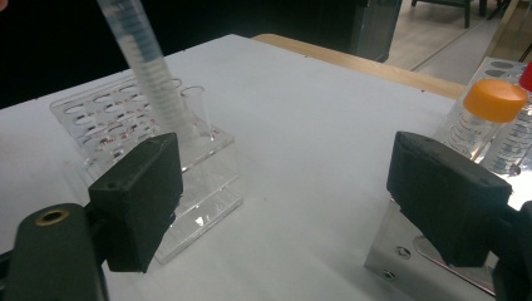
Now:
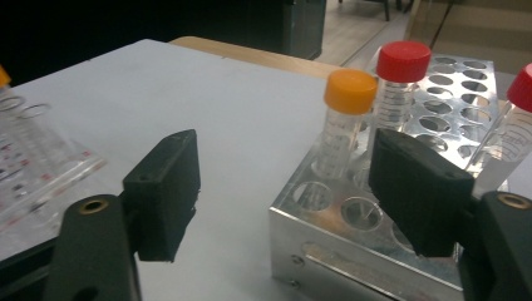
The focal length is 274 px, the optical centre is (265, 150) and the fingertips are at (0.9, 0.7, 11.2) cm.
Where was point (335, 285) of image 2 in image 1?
[438, 282]
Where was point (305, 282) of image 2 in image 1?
[400, 275]
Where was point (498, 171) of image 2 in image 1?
out of view
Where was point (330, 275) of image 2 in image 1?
[436, 271]
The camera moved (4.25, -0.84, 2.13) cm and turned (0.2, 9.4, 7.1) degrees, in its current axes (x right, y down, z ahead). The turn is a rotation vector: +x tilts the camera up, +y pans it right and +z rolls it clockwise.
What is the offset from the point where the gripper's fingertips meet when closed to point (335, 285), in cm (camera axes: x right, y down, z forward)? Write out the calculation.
In image 1: (438, 282)
Lens distortion: small
Corrected for the turn = (438, 282) rotated by (-0.2, -9.4, -7.1) degrees = (394, 254)
Shift in x = 394 - 335 = 59 px
Pixels from centre = 394 - 265 = 129 px
Depth = (focal length * move right - pixels from centre * move ahead) / shift = (274 * 4.25 - 129 * 2.13) / 59 = (1164.5 - 274.77) / 59 = 889.73 / 59 = 15.1 cm
Right of the camera = (x - centre x) * depth / focal length = (335 - 265) * 15.1 / 274 = 3.9 cm
Down from the camera = (y - centre y) * depth / focal length = (285 - 150) * 15.1 / 274 = 7.4 cm
From the fingertips = (right, down, depth) - fingertips = (3.9, 7.4, 15.1) - (0.9, 0.7, 11.2) = (3.0, 6.7, 3.9) cm
If I closed now, would that point be between the fingertips? no
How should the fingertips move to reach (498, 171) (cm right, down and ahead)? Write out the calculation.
In image 1: out of view, so can't triangulate
Estimated depth ~ 12.2 cm
Right of the camera = (x - centre x) * depth / focal length = (498 - 265) * 12.2 / 274 = 10.4 cm
Down from the camera = (y - centre y) * depth / focal length = (171 - 150) * 12.2 / 274 = 0.9 cm
From the fingertips = (right, down, depth) - fingertips = (10.4, 0.9, 12.2) - (0.9, 0.7, 11.2) = (9.5, 0.2, 1.0) cm
If I closed now, would that point be between the fingertips? no
